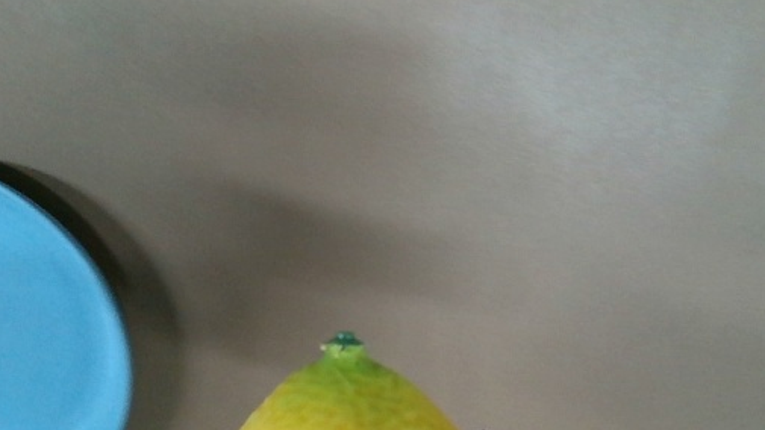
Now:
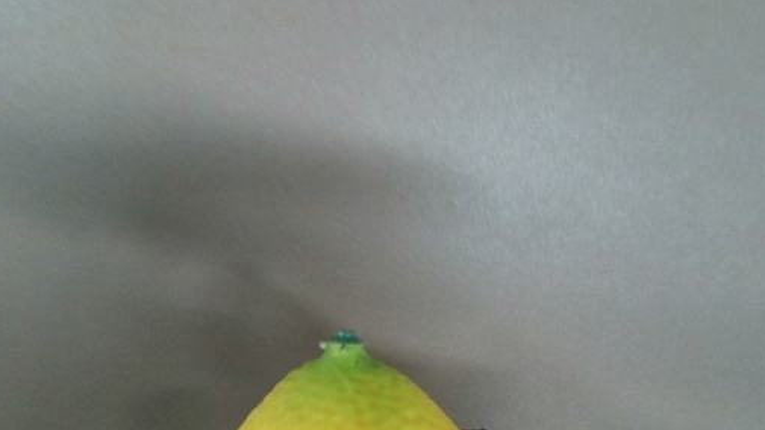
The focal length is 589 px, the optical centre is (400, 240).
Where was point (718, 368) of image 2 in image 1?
[753, 410]
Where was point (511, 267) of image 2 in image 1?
[616, 347]
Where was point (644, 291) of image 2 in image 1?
[706, 362]
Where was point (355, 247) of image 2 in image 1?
[513, 335]
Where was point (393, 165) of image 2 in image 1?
[541, 285]
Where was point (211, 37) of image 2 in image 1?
[422, 205]
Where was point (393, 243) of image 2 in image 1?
[538, 333]
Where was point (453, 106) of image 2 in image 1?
[584, 247]
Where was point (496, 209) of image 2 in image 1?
[608, 312]
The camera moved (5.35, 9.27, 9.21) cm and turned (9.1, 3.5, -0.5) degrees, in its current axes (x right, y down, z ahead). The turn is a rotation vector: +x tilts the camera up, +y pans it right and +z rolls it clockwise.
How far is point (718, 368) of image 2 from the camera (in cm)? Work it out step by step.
Same point in image 1: (753, 410)
Lens distortion: small
Corrected for the turn = (753, 410) rotated by (-9.1, -3.5, 0.5) degrees = (723, 512)
Parallax in y = 512 - 368 = 144 px
Pixels from centre = 512 - 240 = 272 px
Depth = (focal length * move down - pixels from centre * move ahead) / parallax = (589 * 9.27 - 272 * 9.21) / 144 = (5460.03 - 2505.12) / 144 = 2954.91 / 144 = 20.5 cm
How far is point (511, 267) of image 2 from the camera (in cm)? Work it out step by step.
Same point in image 1: (616, 347)
Lens distortion: small
Corrected for the turn = (616, 347) rotated by (-9.1, -3.5, 0.5) degrees = (583, 446)
Parallax in y = 446 - 267 = 179 px
Pixels from centre = 446 - 240 = 206 px
Depth = (focal length * move down - pixels from centre * move ahead) / parallax = (589 * 9.27 - 206 * 9.21) / 179 = (5460.03 - 1897.26) / 179 = 3562.77 / 179 = 19.9 cm
